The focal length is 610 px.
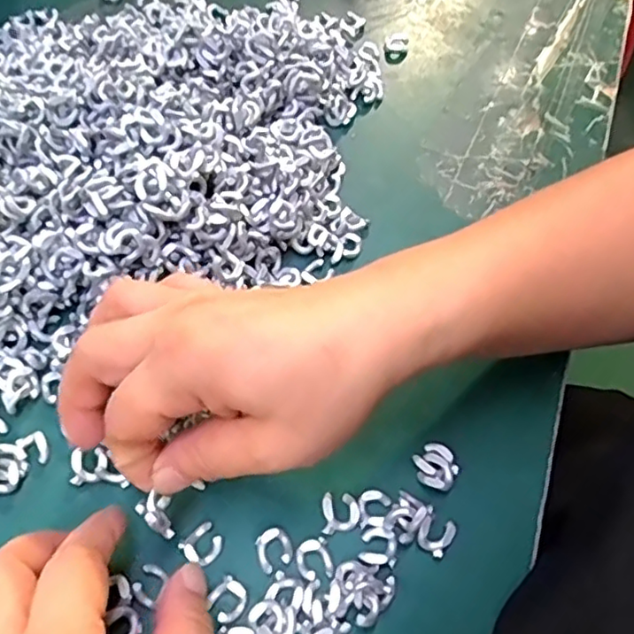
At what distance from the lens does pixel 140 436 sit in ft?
0.67

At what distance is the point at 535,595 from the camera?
0.23 m

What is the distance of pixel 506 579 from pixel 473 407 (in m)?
0.07

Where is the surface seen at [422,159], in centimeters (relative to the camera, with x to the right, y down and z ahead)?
(6.2, -9.2, 35.8)

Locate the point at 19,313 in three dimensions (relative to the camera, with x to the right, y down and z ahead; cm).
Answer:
(-14.1, -0.1, 29.0)

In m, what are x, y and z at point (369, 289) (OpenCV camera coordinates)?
(0.018, -0.010, 0.211)

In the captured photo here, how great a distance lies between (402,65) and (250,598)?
323mm

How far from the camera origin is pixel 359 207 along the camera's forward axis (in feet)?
1.11

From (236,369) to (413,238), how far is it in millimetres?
173

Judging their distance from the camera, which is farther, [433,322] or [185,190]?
[185,190]

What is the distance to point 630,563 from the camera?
197 millimetres

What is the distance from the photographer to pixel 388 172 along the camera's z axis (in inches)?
13.85

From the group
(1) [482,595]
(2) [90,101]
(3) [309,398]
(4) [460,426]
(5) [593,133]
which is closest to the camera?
(3) [309,398]

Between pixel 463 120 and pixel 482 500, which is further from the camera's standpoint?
pixel 463 120

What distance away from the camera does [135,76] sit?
12.91 inches

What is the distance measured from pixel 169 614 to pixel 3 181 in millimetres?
229

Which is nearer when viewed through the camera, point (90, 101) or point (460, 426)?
point (460, 426)

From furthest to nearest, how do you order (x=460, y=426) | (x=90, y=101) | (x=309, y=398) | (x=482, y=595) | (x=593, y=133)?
1. (x=593, y=133)
2. (x=90, y=101)
3. (x=460, y=426)
4. (x=482, y=595)
5. (x=309, y=398)

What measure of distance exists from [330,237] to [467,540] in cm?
16.1

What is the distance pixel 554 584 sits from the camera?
0.23 m

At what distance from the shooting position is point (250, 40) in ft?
1.18

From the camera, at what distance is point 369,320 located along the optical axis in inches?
8.05

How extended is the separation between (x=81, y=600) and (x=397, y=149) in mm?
279
